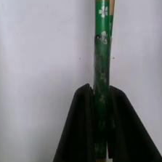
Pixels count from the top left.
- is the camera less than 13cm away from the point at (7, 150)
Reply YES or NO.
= NO
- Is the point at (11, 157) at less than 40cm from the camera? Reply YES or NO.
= YES
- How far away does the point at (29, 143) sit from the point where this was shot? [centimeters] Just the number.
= 19.4
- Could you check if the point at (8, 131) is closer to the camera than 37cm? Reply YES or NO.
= YES
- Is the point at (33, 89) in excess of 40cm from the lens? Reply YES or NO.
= NO
